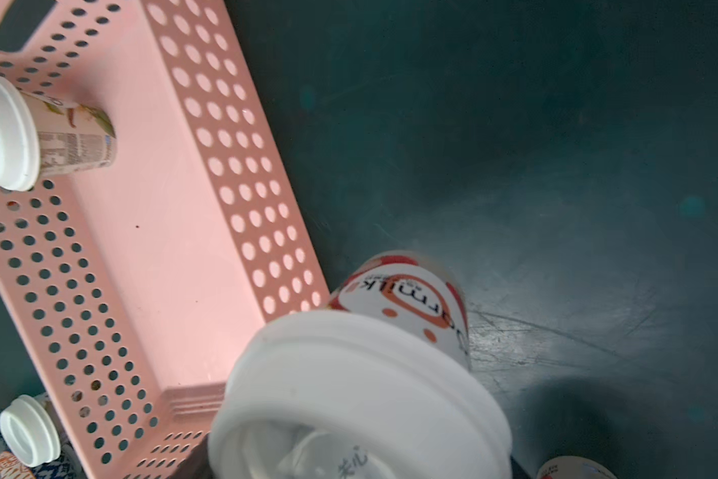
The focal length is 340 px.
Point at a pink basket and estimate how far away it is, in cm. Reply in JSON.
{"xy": [150, 257], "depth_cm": 31.5}
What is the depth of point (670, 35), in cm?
14.6
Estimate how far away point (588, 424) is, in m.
0.196
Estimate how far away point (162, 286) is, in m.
0.319
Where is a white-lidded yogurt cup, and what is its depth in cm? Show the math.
Location: (25, 136)
Endpoints: (12, 189), (42, 95)
Span in pixels = sqrt((42 - 12)^2 + (189 - 95)^2) = 99 px
Physical span: about 6.7 cm
Distance = focal length * physical span / span in pixels = 340 * 6.7 / 99 = 23.0 cm
